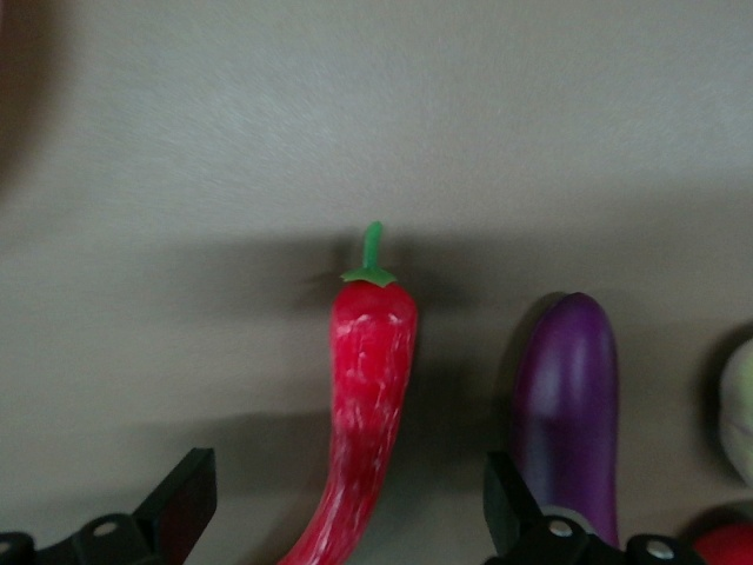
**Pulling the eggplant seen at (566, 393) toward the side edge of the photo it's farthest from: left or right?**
left

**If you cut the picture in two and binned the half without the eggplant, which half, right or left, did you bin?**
left

